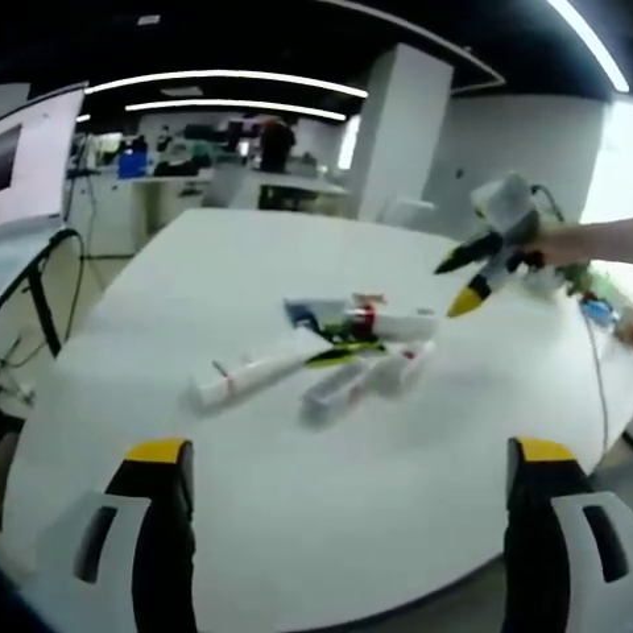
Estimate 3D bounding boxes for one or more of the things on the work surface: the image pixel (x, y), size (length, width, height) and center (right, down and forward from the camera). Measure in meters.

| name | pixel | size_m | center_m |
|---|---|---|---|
| white tube | [256, 368] | [0.177, 0.044, 0.030] | [-0.056, 0.056, 0.313] |

